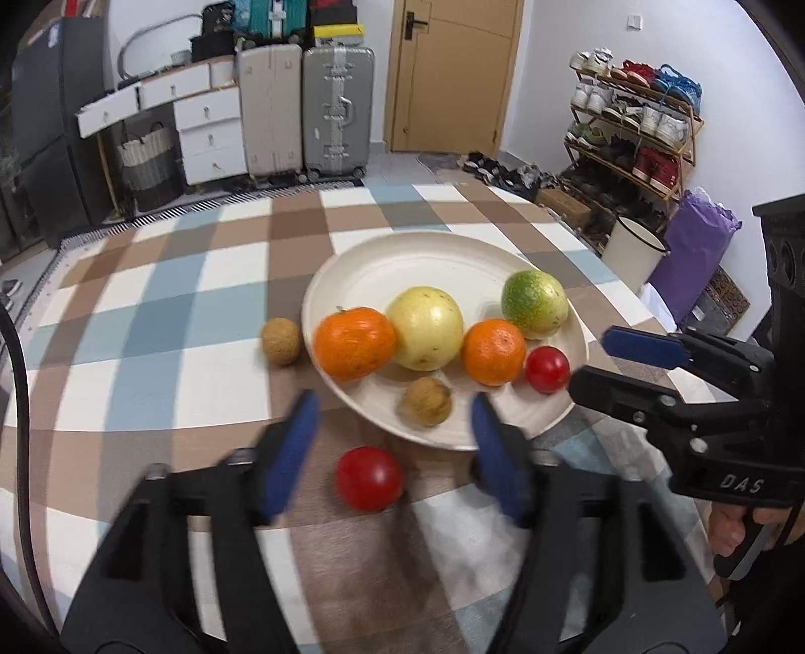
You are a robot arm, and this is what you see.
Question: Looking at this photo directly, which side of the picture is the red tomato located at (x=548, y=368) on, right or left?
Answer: Right.

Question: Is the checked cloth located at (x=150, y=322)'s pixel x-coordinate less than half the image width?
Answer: Yes.

